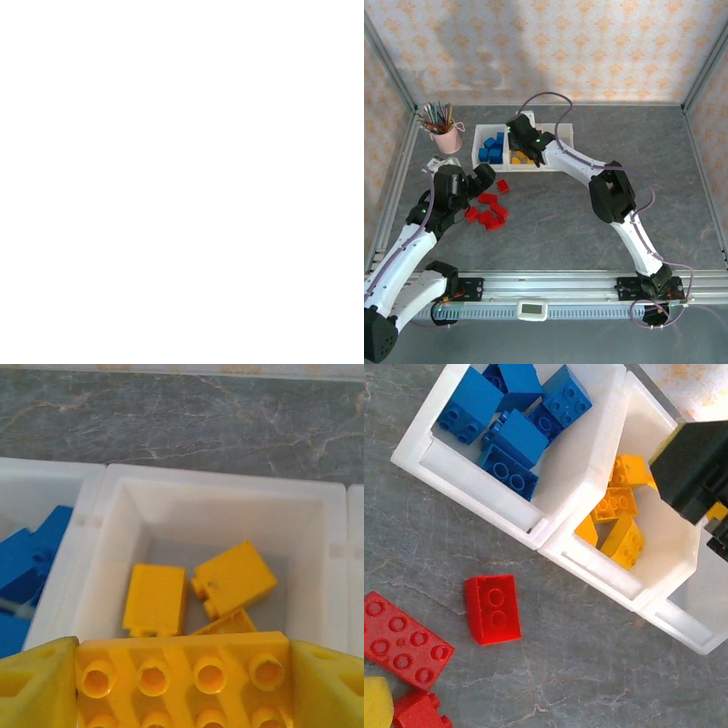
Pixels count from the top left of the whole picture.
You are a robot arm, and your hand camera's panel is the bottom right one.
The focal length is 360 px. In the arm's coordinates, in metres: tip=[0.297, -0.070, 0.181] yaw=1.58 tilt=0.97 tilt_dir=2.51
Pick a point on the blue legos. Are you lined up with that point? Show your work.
Blue legos: pixel (504, 417)
Where the gripper would land if lowered straight down: (394, 676)
Gap right in the picture ≈ 0.057 m
Gap up in the picture ≈ 0.194 m
Picture right, in the arm's axes = (cos(yaw), sin(yaw)) = (cos(1.58), sin(1.58)) = (-0.009, 1.000)
Picture up, in the arm's axes = (-sin(yaw), cos(yaw)) = (-1.000, -0.009)
Move = gap right * picture right + gap up * picture up = 0.057 * (-0.009, 1.000) + 0.194 * (-1.000, -0.009) = (-0.195, 0.055) m
New position = tip + move = (0.297, -0.070) + (-0.195, 0.055) = (0.102, -0.015) m
Length of the move = sqrt((-0.195)^2 + 0.055^2) = 0.203 m
Lined up (within 0.02 m)? 0.203 >= 0.02, so no
